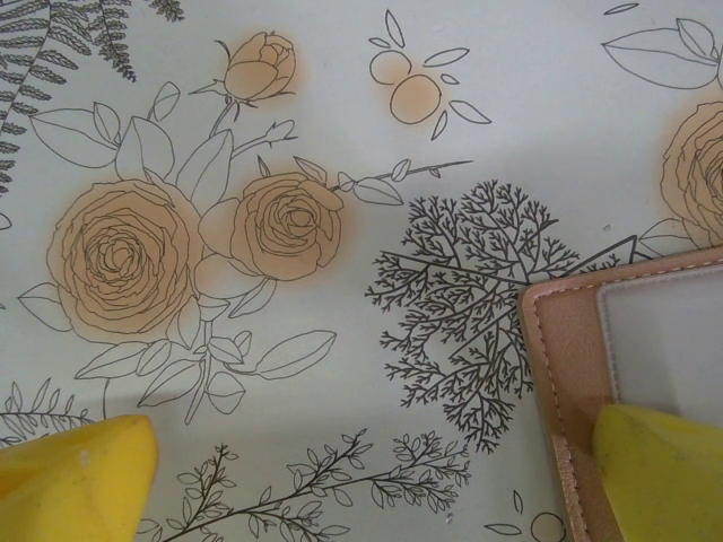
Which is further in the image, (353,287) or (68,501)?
(353,287)

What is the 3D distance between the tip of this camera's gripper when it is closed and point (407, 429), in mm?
10

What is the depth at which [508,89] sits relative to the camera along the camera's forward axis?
0.339ft

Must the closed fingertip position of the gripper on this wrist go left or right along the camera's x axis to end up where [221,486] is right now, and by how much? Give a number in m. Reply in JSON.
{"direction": "left", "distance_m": 0.035}

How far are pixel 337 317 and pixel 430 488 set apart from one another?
0.044 m

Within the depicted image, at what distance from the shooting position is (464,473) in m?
0.098

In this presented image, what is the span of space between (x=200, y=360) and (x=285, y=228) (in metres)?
0.037

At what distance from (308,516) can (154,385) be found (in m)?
0.048

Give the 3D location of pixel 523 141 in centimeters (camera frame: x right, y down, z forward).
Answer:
(3.7, -3.0, 10.2)

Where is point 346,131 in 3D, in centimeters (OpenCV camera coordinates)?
(-0.5, -3.4, 10.6)

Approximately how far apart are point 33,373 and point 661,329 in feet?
0.487

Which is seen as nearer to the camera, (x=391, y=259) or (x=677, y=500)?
(x=677, y=500)

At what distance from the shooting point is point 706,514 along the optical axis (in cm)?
6.4

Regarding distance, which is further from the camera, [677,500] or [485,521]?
[485,521]

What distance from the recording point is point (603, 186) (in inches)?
3.94

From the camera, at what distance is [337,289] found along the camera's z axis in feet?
0.339

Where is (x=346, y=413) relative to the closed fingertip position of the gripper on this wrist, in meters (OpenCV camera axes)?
(-0.006, -0.002, 0.007)

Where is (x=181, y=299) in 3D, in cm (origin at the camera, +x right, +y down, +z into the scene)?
(-4.4, 0.7, 10.6)

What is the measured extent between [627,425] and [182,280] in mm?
100

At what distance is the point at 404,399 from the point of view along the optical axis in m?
0.100

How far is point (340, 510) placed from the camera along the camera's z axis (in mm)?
100

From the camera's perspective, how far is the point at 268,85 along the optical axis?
0.108 meters

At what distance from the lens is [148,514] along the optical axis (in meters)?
0.103

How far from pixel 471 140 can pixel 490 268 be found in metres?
0.030

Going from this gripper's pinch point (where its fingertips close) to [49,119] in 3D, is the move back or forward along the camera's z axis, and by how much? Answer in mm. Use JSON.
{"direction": "forward", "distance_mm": 18}
